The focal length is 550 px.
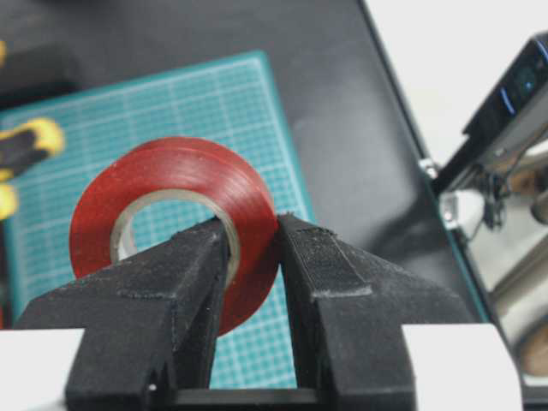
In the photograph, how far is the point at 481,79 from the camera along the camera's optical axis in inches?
60.17

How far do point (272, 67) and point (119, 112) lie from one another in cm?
18.0

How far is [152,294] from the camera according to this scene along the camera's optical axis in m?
0.10

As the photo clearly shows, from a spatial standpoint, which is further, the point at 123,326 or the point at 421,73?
the point at 421,73

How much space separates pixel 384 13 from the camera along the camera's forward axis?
1594mm

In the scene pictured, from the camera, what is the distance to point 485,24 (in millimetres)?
1583

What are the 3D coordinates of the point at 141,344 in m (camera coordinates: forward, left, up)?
(0.084, 0.019, -0.022)

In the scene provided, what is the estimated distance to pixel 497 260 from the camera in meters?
1.35

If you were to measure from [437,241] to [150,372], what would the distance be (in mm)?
505

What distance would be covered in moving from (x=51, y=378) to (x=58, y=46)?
633 mm

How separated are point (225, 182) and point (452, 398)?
0.09m

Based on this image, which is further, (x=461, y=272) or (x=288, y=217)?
(x=461, y=272)

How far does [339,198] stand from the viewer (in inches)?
22.28

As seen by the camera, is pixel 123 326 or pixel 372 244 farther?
pixel 372 244

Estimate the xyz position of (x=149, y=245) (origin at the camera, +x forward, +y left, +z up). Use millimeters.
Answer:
(547, 115, -43)

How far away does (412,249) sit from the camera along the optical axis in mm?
544

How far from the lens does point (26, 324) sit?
8.4cm

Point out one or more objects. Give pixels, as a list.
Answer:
- red tape [175, 228]
